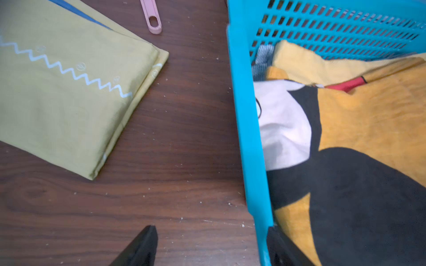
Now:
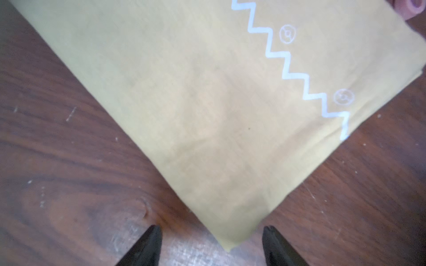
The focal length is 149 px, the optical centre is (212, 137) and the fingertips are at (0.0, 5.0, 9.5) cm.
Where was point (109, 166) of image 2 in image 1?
[7, 166]
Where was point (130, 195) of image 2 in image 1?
[24, 176]
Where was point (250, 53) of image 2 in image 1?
[66, 82]
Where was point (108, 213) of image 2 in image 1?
[13, 192]
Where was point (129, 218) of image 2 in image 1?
[28, 189]
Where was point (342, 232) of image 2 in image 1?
[172, 145]
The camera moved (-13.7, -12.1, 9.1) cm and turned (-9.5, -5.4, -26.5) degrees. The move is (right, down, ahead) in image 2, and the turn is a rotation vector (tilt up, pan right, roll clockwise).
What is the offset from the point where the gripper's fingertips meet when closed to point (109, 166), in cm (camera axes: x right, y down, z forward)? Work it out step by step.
Same point in image 1: (7, 166)
Lens distortion: small
Corrected for the turn = (7, 166) rotated by (9.5, 5.4, 26.5) degrees = (50, 57)
Disparity in y = 57 − 166 = -109 px
Pixels from centre = 57 − 137 = -80 px
Depth = (focal length × move down − pixels from centre × move ahead) / disparity = (149 × (-12.1) − (-80) × 9.1) / (-109) = (-1802.9 − (-728)) / (-109) = -1074.9 / (-109) = 9.9 cm
Right of the camera = (x − centre x) × depth / focal length = (109 − 212) × 9.9 / 149 = -6.8 cm
Down from the camera = (y − centre y) × depth / focal length = (166 − 137) × 9.9 / 149 = 1.9 cm
Offset = (right, down, depth) − fingertips = (-6.8, 1.9, 9.9) − (0.0, 5.0, 9.5) = (-6.8, -3.1, 0.4) cm
Between the fingers? no
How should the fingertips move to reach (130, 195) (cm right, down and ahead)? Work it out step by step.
Same point in image 1: (24, 176)
Lens distortion: small
Corrected for the turn = (24, 176) rotated by (9.5, 5.4, 26.5) degrees = (61, 72)
Disparity in y = 72 − 195 = -123 px
Pixels from centre = 72 − 137 = -65 px
Depth = (focal length × move down − pixels from centre × move ahead) / disparity = (149 × (-12.1) − (-65) × 9.1) / (-123) = (-1802.9 − (-591.5)) / (-123) = -1211.4 / (-123) = 9.8 cm
Right of the camera ≈ -5.4 cm
Down from the camera ≈ 3.6 cm
Offset = (right, down, depth) − fingertips = (-5.4, 3.6, 9.8) − (0.0, 5.0, 9.5) = (-5.4, -1.4, 0.3) cm
Between the fingers? no
